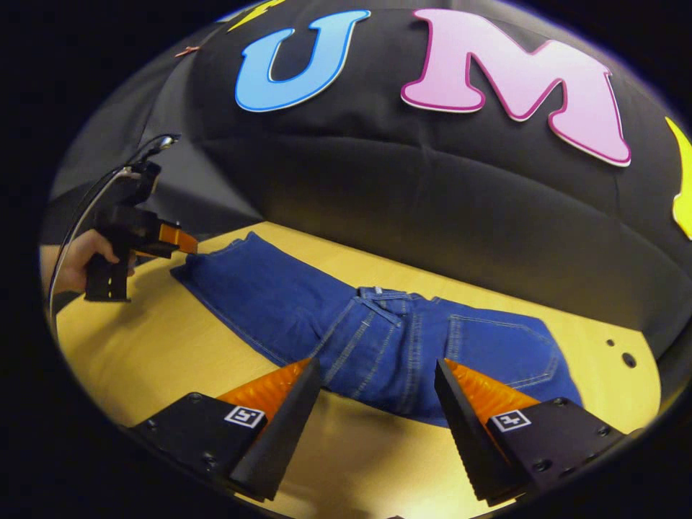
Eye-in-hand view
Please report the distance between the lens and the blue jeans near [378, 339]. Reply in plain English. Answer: Roughly 0.228 m from the viewpoint.
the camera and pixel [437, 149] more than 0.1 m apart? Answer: Yes
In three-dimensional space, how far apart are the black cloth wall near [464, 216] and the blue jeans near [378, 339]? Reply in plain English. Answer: They're about 0.260 m apart.
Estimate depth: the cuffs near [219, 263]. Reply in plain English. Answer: It's 0.396 m away.
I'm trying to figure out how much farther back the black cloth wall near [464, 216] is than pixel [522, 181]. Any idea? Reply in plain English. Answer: Just about 0.092 m.
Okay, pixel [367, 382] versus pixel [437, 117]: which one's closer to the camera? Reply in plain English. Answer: Pretty sure it's pixel [367, 382].
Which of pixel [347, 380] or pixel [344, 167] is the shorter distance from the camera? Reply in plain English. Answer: Closer: pixel [347, 380]
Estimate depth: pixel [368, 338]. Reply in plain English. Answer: Its depth is about 0.227 m.
